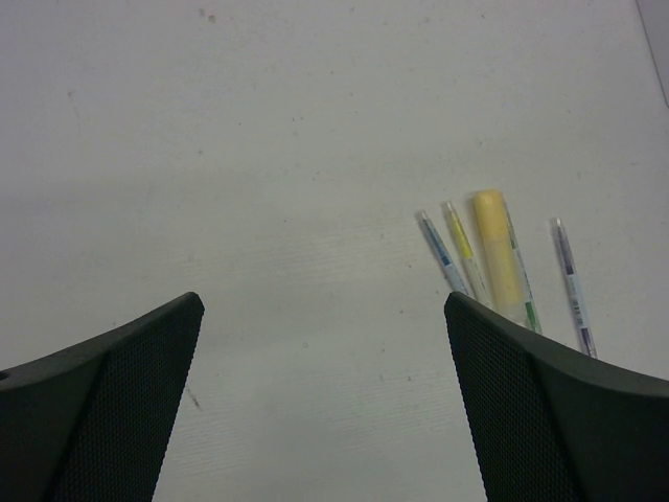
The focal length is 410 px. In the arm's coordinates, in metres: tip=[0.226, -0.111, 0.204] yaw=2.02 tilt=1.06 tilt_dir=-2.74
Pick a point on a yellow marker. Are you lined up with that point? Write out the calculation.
Yellow marker: at (498, 261)
Where the gripper would land, going straight down: (307, 334)
Gap right in the picture: about 0.163 m
Gap up in the picture: about 0.061 m
Picture right, in the arm's axes = (cos(yaw), sin(yaw)) = (cos(2.02), sin(2.02)) = (-0.434, 0.901)
Picture up, in the arm's axes = (-sin(yaw), cos(yaw)) = (-0.901, -0.434)
Move = gap right * picture right + gap up * picture up = 0.163 * (-0.434, 0.901) + 0.061 * (-0.901, -0.434) = (-0.126, 0.120) m
Target = tip + move = (0.226, -0.111) + (-0.126, 0.120) = (0.100, 0.009) m
Length of the move = sqrt((-0.126)^2 + 0.120^2) = 0.174 m
Lined up (within 0.02 m)? 0.174 >= 0.02, so no
